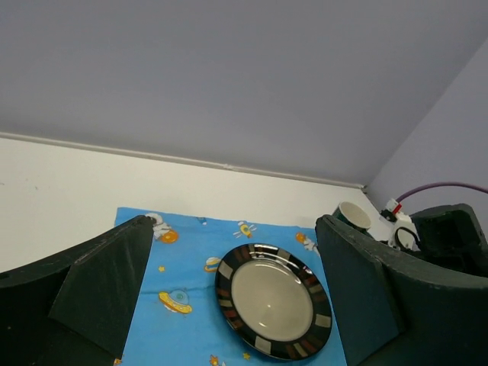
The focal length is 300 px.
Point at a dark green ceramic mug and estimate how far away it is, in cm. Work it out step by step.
Position in the image: (348, 213)
Edge pixels: (338, 206), (371, 226)
Size in pixels = sqrt((371 - 338)^2 + (226 - 206)^2) = 39 px
Actual size: about 8.2 cm
Depth = focal length * actual size / size in pixels = 300 * 8.2 / 39 = 63.1 cm
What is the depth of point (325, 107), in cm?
78.9
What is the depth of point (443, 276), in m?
0.07
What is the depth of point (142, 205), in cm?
59.3
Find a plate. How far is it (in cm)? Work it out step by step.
Position in the image: (273, 300)
Edge pixels: (226, 254), (321, 348)
Size in pixels = sqrt((321 - 226)^2 + (348 - 254)^2) = 134 px
Actual size: about 22.0 cm
Depth = focal length * actual size / size in pixels = 300 * 22.0 / 134 = 49.3 cm
